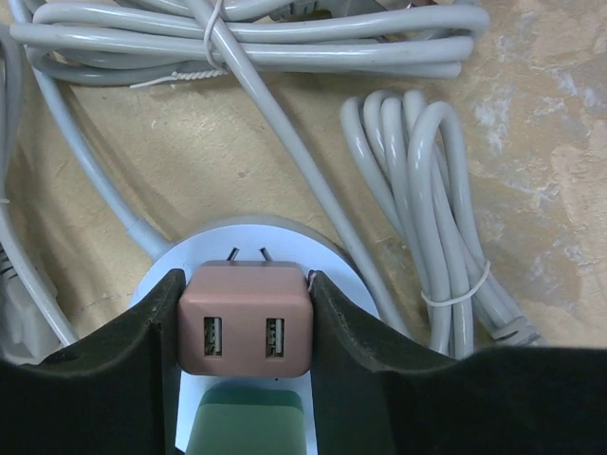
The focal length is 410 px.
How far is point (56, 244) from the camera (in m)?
0.201
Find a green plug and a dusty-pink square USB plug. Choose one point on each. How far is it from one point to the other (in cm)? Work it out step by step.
Green plug: at (244, 421), depth ≈ 14.2 cm
Dusty-pink square USB plug: at (244, 332), depth ≈ 11.8 cm
Offset in the image plane ≈ 3.7 cm
Depth offset = 14.2 − 11.8 = 2.4 cm
Distance = √(offset in the image plane² + depth offset²) = √(3.7² + 2.4²) = 4.4 cm
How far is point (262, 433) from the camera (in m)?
0.136
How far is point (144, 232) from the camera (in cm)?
17.3
